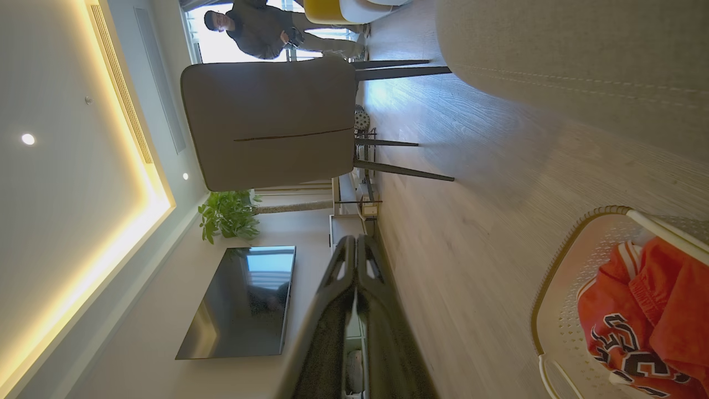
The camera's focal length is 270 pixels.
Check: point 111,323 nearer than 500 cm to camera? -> yep
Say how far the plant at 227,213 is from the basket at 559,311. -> approx 347 cm
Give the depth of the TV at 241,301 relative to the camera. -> About 237 cm.
